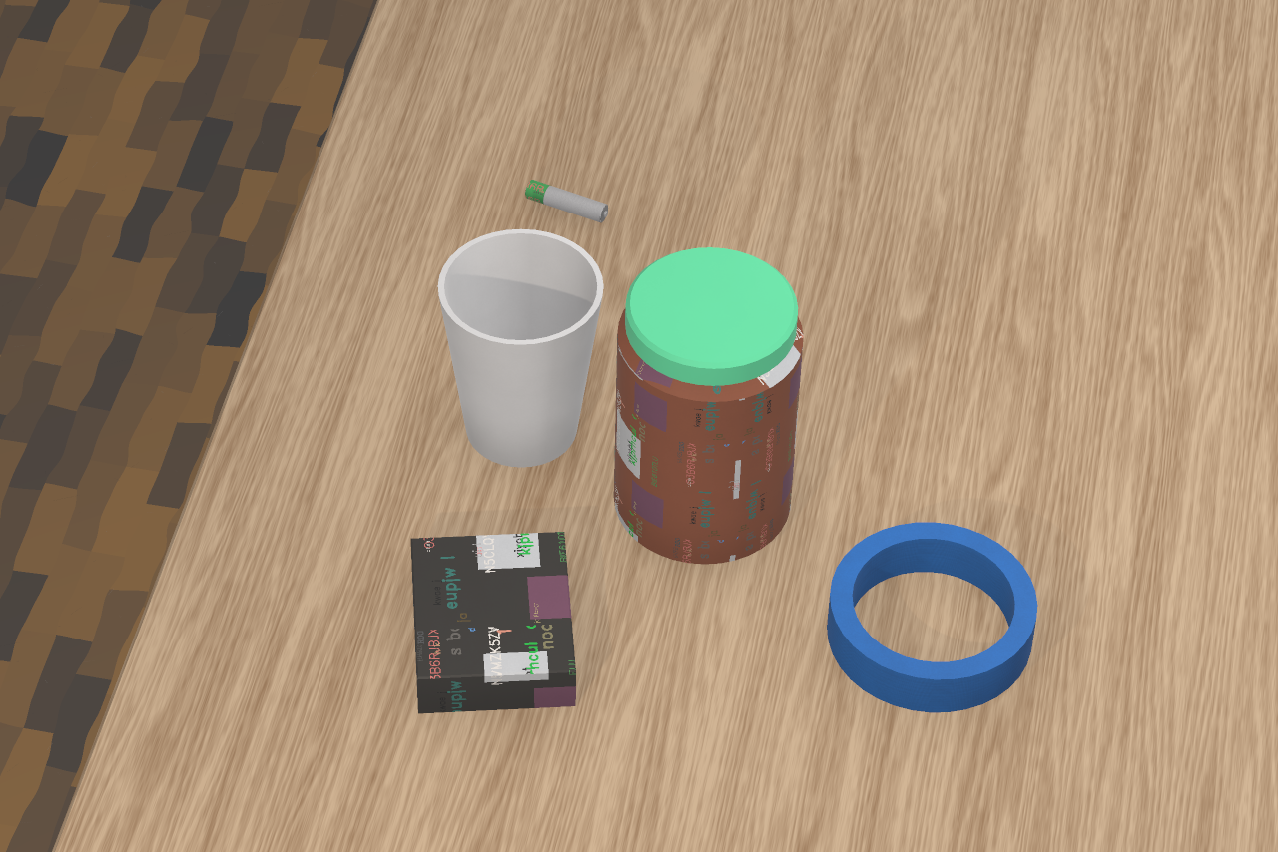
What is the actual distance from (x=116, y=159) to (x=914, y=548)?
172.3 centimetres

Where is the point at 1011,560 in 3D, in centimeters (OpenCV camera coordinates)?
(17.6, 6.3, 165.9)

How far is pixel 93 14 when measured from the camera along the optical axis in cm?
339.3

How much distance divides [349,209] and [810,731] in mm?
417

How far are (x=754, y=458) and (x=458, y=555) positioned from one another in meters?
0.147

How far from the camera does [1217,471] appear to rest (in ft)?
5.687

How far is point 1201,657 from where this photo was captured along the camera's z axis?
165.1cm

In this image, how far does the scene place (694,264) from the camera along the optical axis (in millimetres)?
1629

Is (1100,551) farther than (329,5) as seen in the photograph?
No

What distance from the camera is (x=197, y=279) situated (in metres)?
3.144

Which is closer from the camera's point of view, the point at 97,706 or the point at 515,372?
the point at 515,372

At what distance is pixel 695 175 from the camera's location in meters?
1.874

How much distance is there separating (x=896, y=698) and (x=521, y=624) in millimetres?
176

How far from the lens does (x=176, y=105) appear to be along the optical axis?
330.5 cm

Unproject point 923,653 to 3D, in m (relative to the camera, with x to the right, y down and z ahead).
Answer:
(0.133, 0.107, 1.649)

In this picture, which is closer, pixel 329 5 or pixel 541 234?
pixel 541 234

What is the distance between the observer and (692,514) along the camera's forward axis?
165.2 cm

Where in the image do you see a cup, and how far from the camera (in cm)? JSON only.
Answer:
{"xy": [520, 377], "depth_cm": 166.7}
